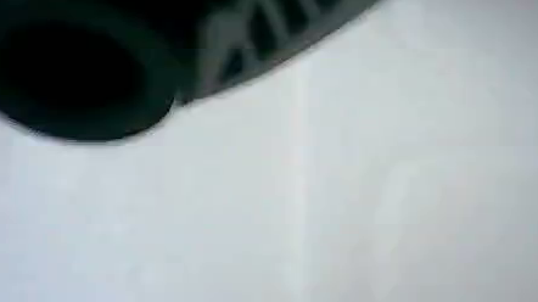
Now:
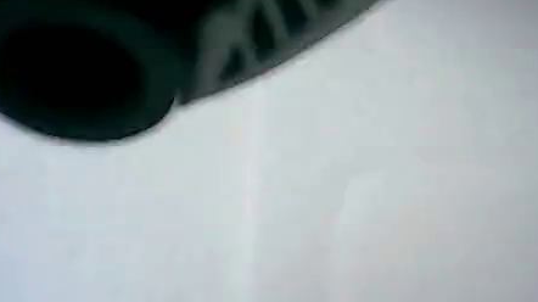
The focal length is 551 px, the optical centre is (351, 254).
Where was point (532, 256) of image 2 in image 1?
[494, 240]
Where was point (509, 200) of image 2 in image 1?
[468, 189]
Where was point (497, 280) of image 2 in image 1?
[463, 266]
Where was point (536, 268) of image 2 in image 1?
[499, 251]
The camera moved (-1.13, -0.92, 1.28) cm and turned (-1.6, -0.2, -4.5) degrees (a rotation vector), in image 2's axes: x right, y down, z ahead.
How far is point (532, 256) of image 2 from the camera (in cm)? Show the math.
In image 1: (494, 240)
Lens distortion: small
Without the rotation = (494, 240) rotated by (1.6, 0.2, 4.5) degrees = (497, 236)
Parallax in x = 497 − 532 = -35 px
Pixels from centre = 497 − 351 = 146 px
Depth = (focal length × move right − pixels from centre × move ahead) ÷ parallax = (551 × (-1.13) − 146 × 1.28) ÷ (-35) = (-622.63 − 186.88) ÷ (-35) = -809.51 ÷ (-35) = 23.1 cm
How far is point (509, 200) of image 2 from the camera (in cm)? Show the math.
In image 1: (468, 189)
Lens distortion: small
Without the rotation = (468, 189) rotated by (1.6, 0.2, 4.5) degrees = (476, 183)
Parallax in x = 476 − 509 = -33 px
Pixels from centre = 476 − 351 = 125 px
Depth = (focal length × move right − pixels from centre × move ahead) ÷ parallax = (551 × (-1.13) − 125 × 1.28) ÷ (-33) = (-622.63 − 160) ÷ (-33) = -782.63 ÷ (-33) = 23.7 cm
